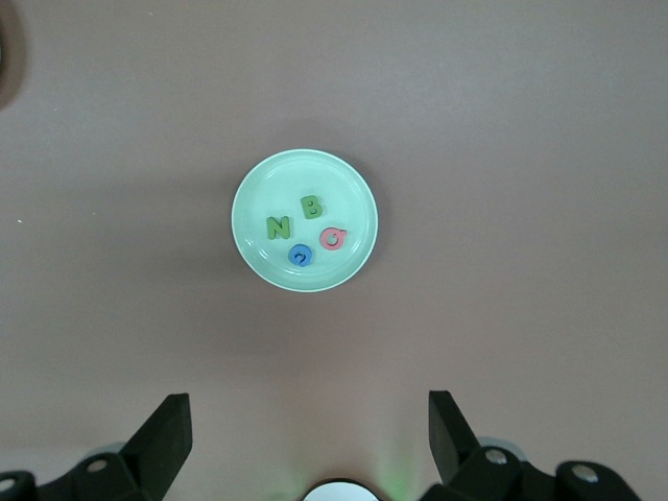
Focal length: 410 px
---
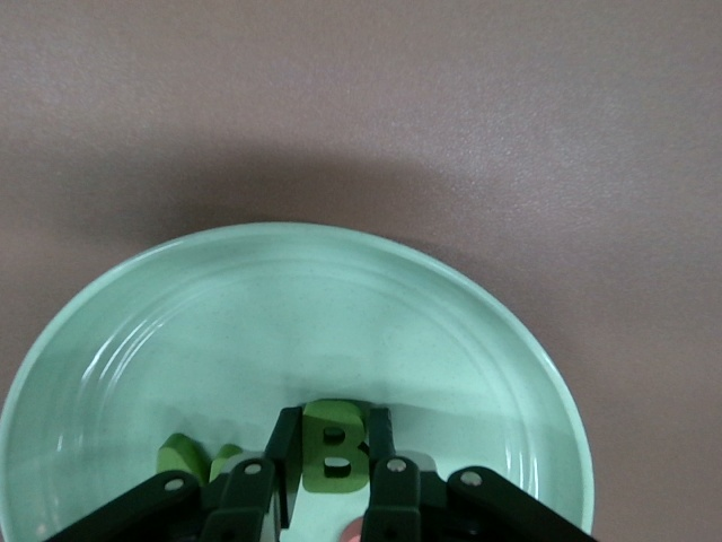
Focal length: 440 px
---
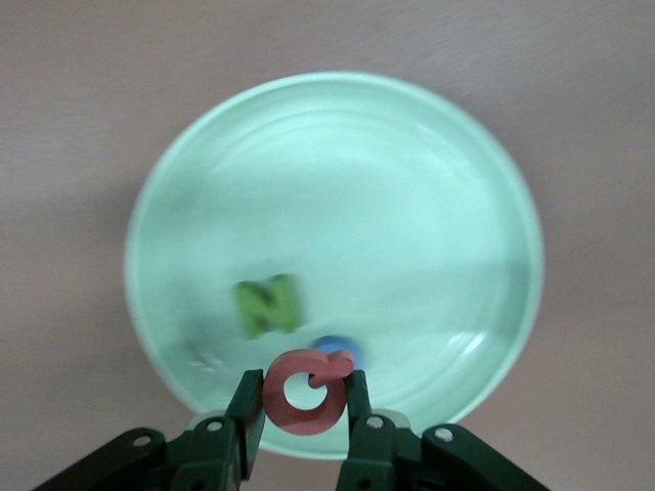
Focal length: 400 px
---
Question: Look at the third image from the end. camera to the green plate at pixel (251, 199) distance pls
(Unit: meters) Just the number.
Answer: 0.556

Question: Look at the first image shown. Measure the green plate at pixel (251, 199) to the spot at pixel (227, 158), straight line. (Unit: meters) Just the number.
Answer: 0.065

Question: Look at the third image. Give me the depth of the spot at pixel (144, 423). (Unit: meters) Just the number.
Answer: 0.244

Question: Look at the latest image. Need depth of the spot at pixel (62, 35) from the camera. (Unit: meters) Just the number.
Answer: 0.186

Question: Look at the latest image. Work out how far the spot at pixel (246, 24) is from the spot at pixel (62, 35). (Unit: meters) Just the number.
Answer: 0.087

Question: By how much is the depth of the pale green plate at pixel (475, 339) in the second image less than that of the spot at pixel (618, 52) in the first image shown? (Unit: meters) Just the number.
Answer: 0.348

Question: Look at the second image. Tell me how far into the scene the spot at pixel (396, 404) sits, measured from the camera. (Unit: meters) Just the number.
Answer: 0.159

